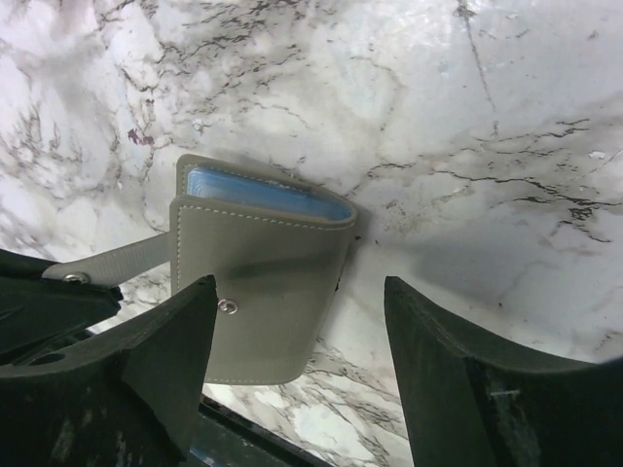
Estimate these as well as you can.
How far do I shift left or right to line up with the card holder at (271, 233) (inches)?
Close to 0.4 inches left.
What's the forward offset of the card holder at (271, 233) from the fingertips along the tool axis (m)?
About 0.014 meters.
